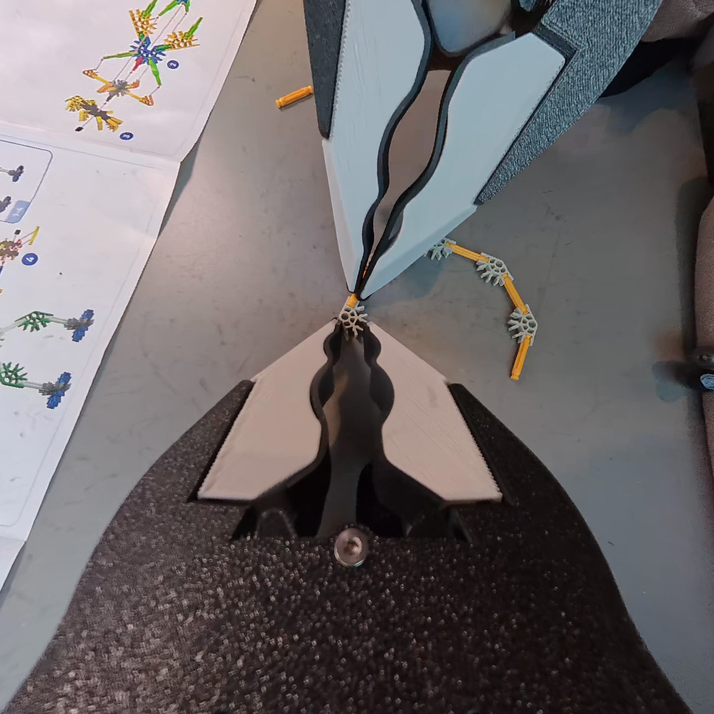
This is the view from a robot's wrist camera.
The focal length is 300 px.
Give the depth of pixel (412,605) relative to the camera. 4.5 centimetres
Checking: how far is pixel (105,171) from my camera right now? 16.3 centimetres
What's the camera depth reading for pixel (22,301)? 14.2 centimetres
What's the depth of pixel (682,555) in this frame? 14.2 centimetres
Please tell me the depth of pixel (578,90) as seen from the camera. 8.5 centimetres
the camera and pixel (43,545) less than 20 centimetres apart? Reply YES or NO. YES
